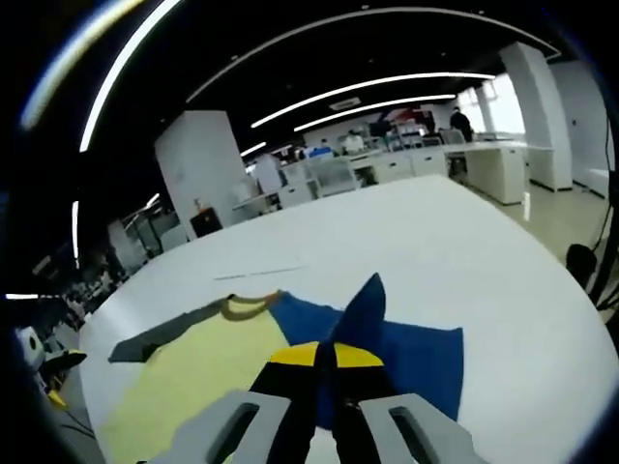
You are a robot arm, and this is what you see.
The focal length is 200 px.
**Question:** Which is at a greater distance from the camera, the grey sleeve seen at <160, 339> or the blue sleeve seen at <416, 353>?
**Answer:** The grey sleeve.

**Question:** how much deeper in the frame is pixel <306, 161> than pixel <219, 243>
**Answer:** 139 centimetres.

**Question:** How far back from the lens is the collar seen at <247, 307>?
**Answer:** 33 centimetres.

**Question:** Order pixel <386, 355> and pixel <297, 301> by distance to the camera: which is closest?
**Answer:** Pixel <386, 355>.

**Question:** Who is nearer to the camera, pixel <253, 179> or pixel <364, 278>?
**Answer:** Pixel <364, 278>.

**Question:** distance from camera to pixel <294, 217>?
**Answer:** 75 centimetres.

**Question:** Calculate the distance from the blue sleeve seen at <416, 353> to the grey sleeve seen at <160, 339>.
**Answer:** 47 centimetres.

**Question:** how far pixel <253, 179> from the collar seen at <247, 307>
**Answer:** 262 centimetres.

